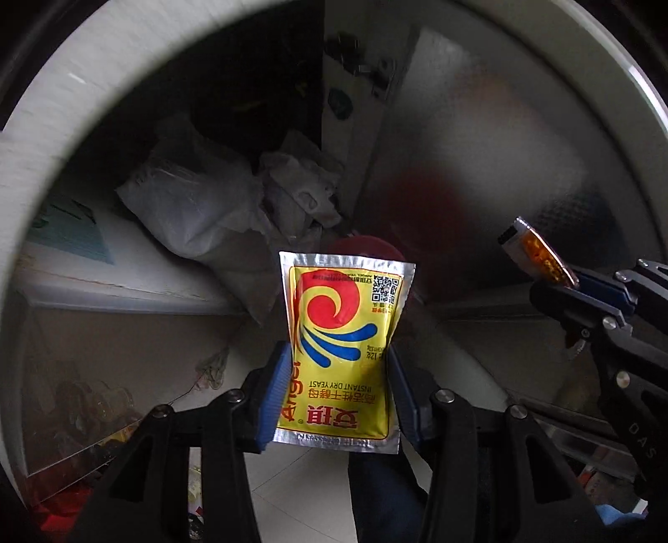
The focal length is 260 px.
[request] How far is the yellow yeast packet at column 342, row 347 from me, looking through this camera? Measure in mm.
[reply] about 110 mm
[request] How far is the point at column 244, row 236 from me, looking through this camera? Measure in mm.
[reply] about 439 mm
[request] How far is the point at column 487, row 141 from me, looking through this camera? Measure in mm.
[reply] about 190 mm
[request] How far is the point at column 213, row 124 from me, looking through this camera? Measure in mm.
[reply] about 341 mm
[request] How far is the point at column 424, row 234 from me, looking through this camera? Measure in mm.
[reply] about 447 mm
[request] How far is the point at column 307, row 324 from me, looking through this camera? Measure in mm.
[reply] about 113 mm
